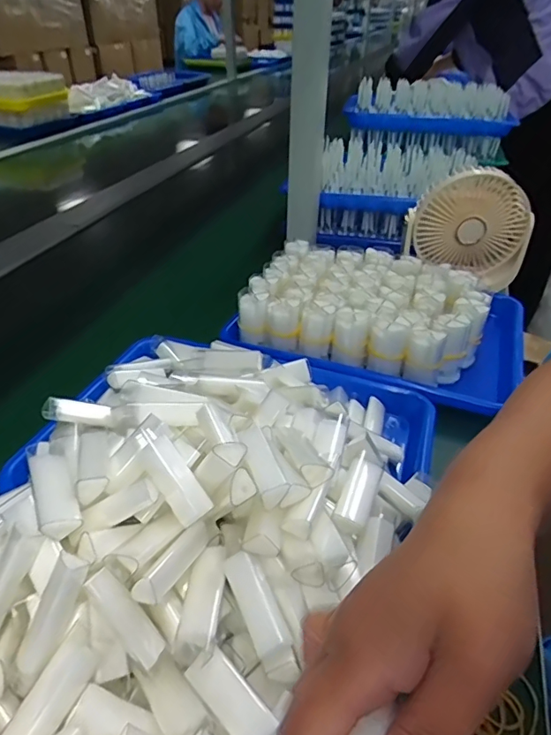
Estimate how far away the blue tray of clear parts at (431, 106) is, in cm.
94.7
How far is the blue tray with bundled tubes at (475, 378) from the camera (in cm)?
59.5
